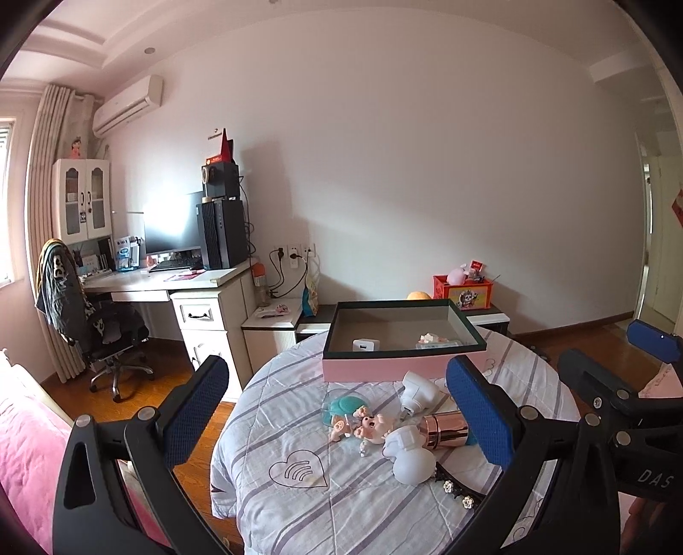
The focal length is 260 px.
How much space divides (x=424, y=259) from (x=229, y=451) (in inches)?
58.36

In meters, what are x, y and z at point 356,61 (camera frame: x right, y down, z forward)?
(0.135, -1.421, 1.260)

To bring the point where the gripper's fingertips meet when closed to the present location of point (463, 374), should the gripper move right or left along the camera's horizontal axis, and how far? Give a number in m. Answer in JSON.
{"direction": "right", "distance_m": 0.050}

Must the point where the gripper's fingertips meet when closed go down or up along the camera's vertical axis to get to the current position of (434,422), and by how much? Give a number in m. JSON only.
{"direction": "down", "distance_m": 0.129}

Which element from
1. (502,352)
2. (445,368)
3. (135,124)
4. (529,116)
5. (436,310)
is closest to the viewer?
(445,368)

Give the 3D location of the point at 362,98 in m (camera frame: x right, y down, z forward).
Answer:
(0.168, -1.123, 1.331)

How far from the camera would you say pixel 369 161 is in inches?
56.21

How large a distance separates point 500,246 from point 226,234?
1.665m

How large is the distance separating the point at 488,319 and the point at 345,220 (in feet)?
3.264

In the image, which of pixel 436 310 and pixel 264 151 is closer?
pixel 436 310

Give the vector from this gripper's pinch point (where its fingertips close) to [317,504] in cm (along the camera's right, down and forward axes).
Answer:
(-1.8, 19.3, 6.6)

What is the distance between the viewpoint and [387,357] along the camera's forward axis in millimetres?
398

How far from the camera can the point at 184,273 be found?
1.296 metres

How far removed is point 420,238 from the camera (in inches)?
59.49

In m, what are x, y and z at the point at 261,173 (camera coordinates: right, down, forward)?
(-0.452, -0.659, 1.482)

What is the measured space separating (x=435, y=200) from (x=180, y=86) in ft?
6.760

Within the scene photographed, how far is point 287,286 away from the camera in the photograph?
5.305ft

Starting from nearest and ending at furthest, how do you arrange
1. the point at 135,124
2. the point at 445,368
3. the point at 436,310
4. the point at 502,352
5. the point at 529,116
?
the point at 445,368 < the point at 502,352 < the point at 436,310 < the point at 529,116 < the point at 135,124

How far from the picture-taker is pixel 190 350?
1215 millimetres

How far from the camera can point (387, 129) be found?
1372mm

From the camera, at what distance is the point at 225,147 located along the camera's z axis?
1238 millimetres

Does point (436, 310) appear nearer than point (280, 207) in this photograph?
Yes

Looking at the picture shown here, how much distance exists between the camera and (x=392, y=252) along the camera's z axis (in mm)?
1541

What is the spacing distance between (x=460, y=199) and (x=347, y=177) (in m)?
0.710

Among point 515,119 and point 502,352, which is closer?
point 502,352

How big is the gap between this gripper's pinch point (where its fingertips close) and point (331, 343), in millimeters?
352

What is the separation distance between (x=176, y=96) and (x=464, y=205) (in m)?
2.219
